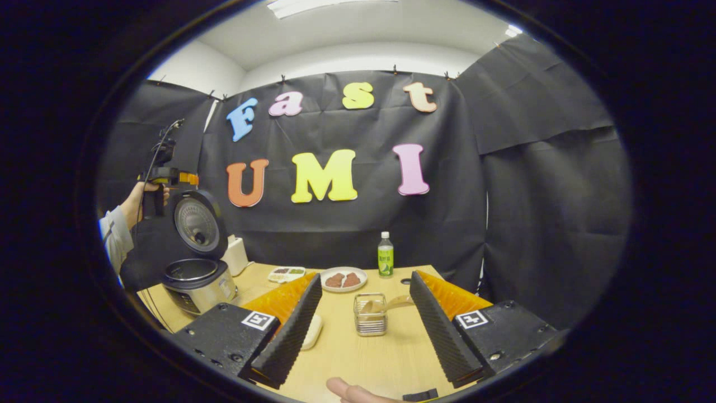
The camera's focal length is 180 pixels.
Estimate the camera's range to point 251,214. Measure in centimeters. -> 85.2
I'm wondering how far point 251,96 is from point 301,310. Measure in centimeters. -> 139.6
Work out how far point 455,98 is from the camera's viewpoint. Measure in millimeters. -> 793
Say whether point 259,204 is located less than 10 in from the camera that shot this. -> no
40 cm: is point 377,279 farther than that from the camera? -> yes
